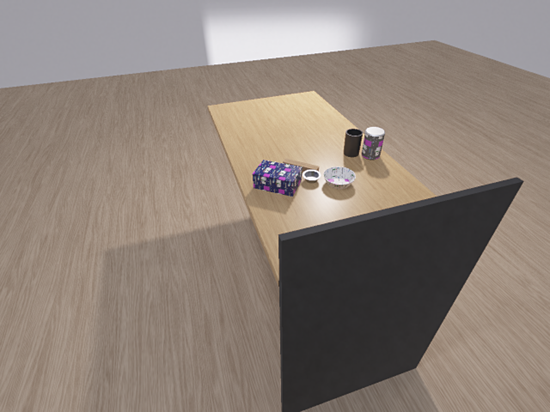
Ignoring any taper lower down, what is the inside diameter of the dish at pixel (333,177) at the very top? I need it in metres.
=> 0.110
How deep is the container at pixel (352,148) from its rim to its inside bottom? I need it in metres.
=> 0.092
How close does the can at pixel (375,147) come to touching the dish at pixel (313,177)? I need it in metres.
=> 0.233
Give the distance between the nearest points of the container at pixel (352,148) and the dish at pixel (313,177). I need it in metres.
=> 0.193
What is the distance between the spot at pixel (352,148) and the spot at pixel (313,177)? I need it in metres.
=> 0.223
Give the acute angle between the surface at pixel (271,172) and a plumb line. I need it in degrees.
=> 89
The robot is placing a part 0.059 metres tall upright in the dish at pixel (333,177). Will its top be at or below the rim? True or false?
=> false
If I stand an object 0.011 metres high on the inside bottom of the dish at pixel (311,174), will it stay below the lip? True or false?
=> true
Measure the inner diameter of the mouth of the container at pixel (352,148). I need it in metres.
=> 0.060
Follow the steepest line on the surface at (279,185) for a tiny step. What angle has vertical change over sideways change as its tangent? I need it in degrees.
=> 90
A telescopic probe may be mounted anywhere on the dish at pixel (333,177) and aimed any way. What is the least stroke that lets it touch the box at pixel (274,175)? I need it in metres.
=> 0.077
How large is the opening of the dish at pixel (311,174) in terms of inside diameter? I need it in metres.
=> 0.056
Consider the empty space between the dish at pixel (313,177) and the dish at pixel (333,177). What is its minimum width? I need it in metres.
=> 0.012
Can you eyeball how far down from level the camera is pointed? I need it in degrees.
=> 40
